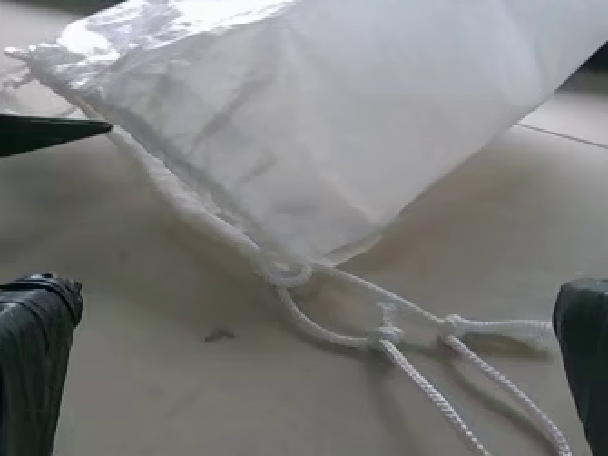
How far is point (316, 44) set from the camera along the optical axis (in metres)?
0.215

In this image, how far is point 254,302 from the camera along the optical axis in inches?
7.84

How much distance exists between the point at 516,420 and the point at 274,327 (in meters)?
0.063

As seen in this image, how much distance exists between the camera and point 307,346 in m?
0.186

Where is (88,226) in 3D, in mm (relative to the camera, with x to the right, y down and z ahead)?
(-70, 0, 228)

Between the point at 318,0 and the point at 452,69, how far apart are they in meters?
0.055

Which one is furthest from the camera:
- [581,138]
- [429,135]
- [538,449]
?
[581,138]

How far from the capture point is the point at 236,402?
168 millimetres

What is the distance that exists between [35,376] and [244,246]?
0.451ft

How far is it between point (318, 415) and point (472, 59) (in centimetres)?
14.5

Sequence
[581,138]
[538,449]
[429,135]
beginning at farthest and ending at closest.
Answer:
[581,138] > [429,135] > [538,449]

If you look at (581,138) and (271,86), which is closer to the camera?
(271,86)

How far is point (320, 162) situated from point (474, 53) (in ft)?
0.271

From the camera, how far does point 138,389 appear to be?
0.169 m

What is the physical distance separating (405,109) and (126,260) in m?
0.100

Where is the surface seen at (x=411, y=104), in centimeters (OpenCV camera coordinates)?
(3.4, -3.9, 23.3)

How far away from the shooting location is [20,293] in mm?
84

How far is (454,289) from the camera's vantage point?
0.708ft

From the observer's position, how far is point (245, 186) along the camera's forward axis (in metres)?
0.200

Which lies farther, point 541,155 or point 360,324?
point 541,155

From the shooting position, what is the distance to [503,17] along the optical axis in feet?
0.881

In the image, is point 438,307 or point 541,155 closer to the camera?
point 438,307

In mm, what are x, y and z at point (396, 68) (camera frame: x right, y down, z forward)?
(29, -51, 232)
